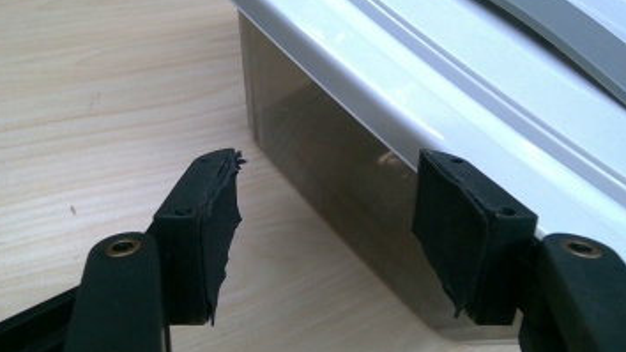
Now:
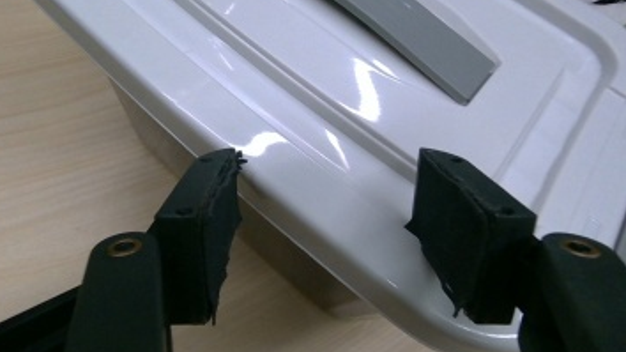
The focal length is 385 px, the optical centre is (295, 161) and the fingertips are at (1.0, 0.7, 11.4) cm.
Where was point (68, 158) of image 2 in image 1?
[187, 153]
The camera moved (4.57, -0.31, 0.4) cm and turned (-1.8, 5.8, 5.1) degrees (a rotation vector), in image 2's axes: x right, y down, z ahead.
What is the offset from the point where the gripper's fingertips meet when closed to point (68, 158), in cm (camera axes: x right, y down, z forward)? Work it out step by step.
In image 1: (187, 153)
Lens distortion: small
Without the rotation = (187, 153) rotated by (1.8, -5.8, -5.1) degrees = (143, 152)
Shift in x = 143 - 68 = 75 px
Pixels from centre = 143 - 295 = -152 px
Depth = (focal length * move right - pixels from centre * move ahead) / shift = (385 * 4.57 - (-152) * 0.4) / 75 = (1759.45 - (-60.8)) / 75 = 1820.25 / 75 = 24.3 cm
Right of the camera ≈ -14.5 cm
Down from the camera ≈ -0.2 cm
From the fingertips = (right, down, depth) - fingertips = (-14.5, -0.2, 24.3) - (1.0, 0.7, 11.4) = (-15.5, -0.9, 12.9) cm
Between the fingers? no
